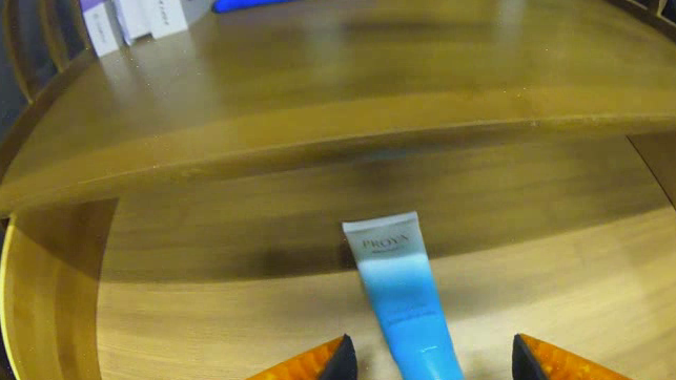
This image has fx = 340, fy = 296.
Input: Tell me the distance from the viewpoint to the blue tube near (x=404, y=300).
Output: 164mm
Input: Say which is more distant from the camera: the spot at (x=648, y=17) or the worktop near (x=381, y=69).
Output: the spot at (x=648, y=17)
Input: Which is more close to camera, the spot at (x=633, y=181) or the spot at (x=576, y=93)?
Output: the spot at (x=576, y=93)
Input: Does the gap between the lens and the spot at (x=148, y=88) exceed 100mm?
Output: yes
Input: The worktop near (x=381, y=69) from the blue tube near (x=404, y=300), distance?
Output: 127mm
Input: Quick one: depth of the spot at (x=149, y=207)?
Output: 276mm
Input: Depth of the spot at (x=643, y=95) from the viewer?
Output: 110mm
